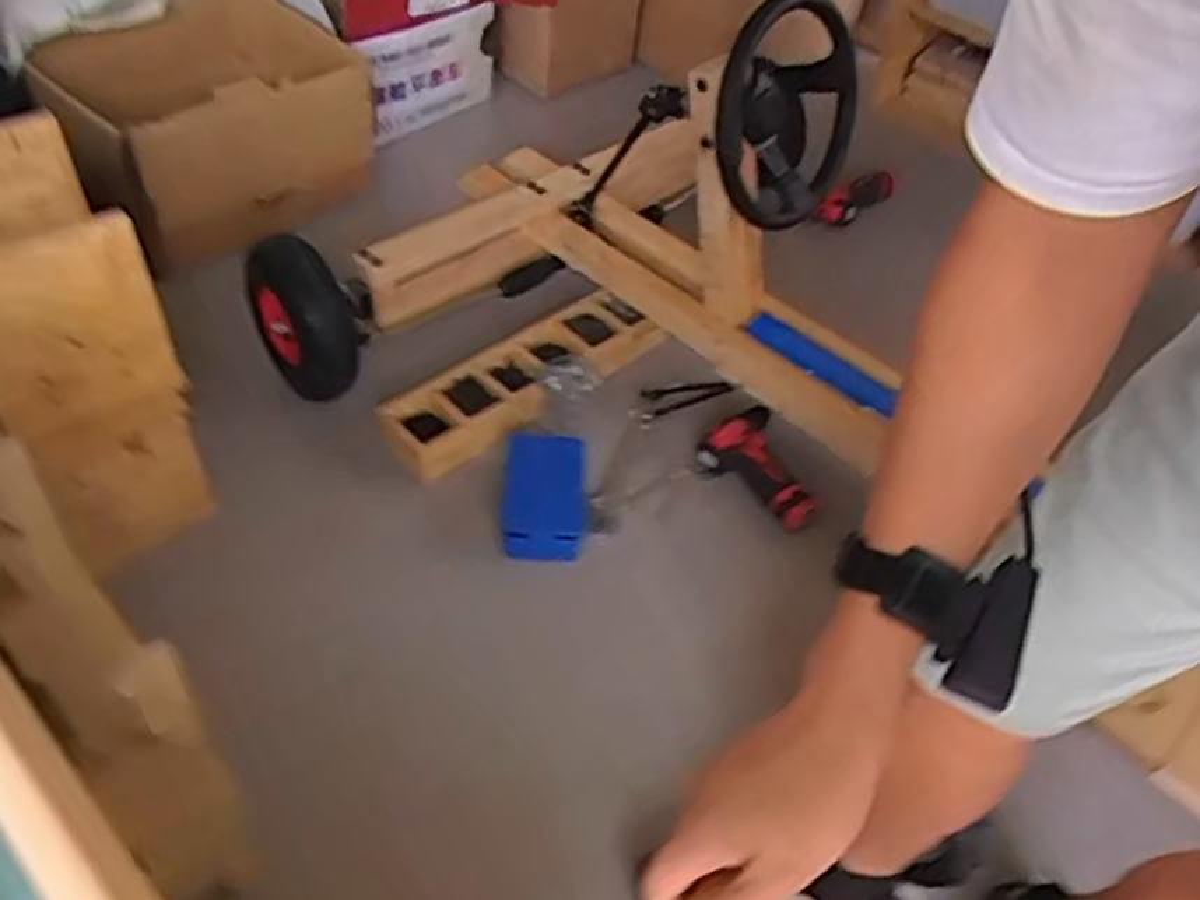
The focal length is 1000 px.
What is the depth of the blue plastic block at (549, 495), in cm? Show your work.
Edges: (542, 431), (542, 561)
Physical size ≈ 18.5 cm
Apparent size = 561 - 431 = 130 px
Depth = focal length · physical size / apparent size = 1000 · 18.5 / 130 = 142.3 cm
